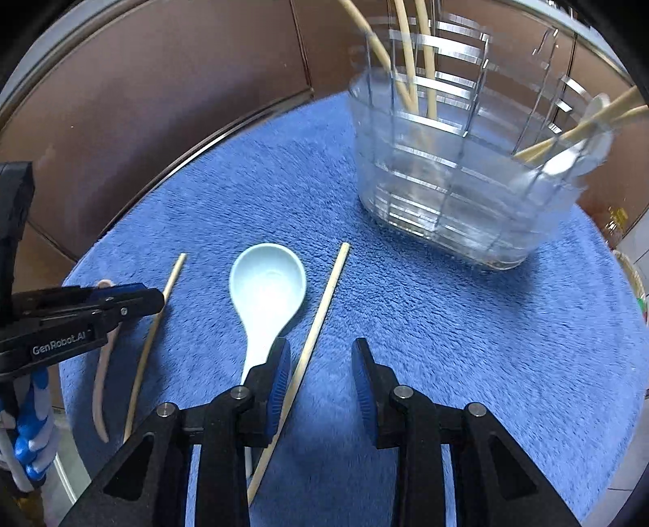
From the viewpoint of this photo, point (320,438) is twelve centimetres away.
Point (217,93) is at a depth of thirty centimetres.
The z-distance from the camera to point (422,165) is eleven centimetres.
The depth of point (441,431) is seven centimetres.
The straight-line distance between point (320,438) and point (291,431) is two centimetres.
Measured from the camera, point (283,181) is twenty-one centimetres away.
The vector from point (439,353) to point (283,181) has a length of nineteen centimetres.
